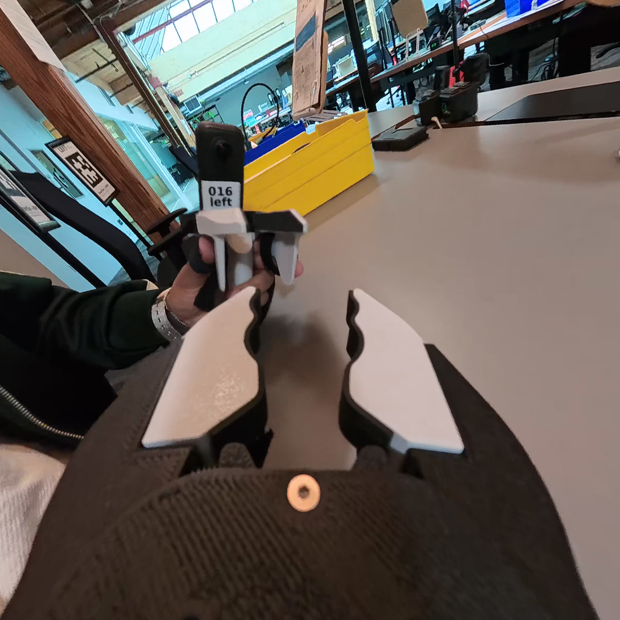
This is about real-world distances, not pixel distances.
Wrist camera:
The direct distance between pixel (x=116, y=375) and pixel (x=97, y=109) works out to 6832 millimeters.
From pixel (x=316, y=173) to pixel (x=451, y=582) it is 516 millimeters.
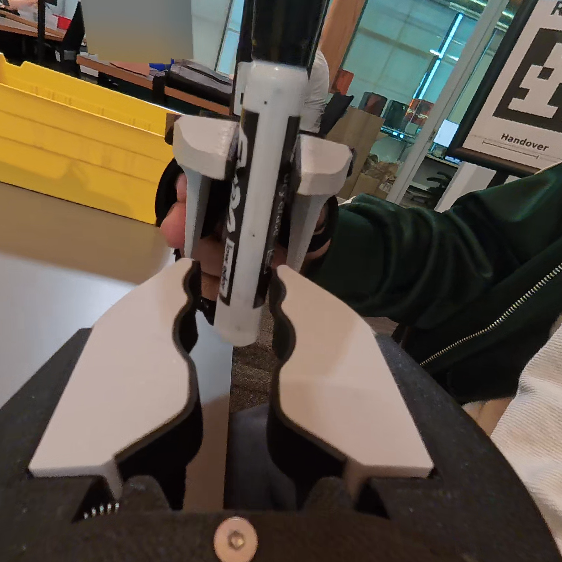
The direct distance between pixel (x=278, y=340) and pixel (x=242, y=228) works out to 36 millimeters.
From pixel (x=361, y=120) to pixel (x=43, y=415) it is 4623 millimeters.
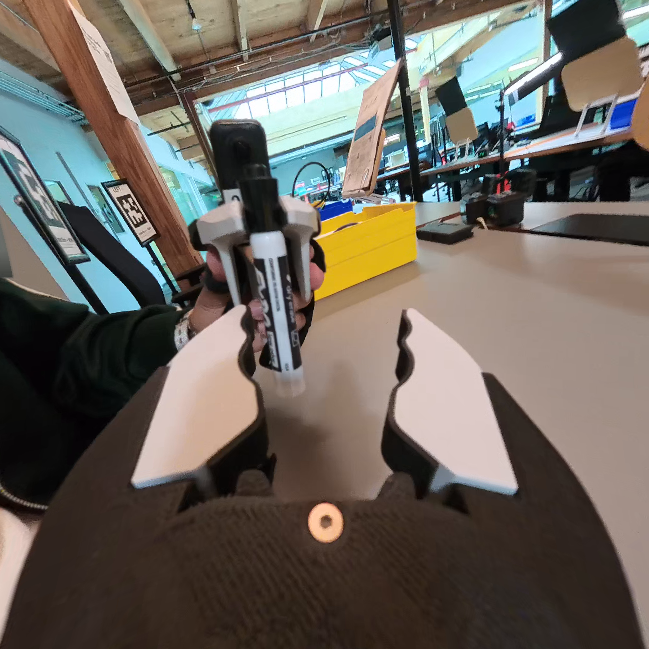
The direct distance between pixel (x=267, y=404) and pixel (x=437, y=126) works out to 4226 millimeters.
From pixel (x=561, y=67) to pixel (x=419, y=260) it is 1993 millimeters.
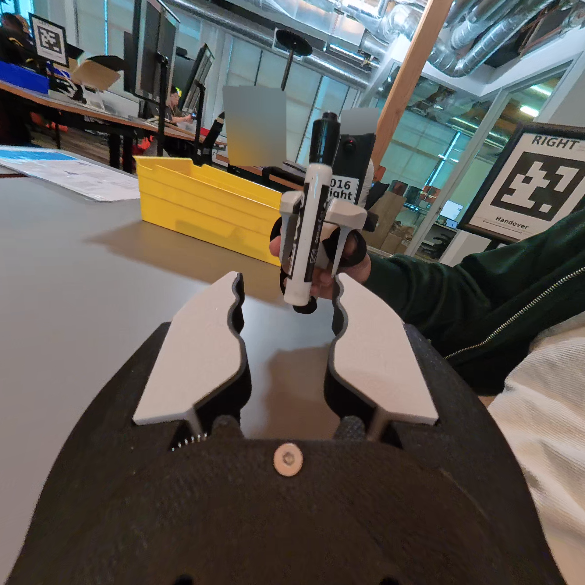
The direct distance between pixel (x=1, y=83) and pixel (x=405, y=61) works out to 3050 millimeters.
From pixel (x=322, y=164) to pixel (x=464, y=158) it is 4288 millimeters.
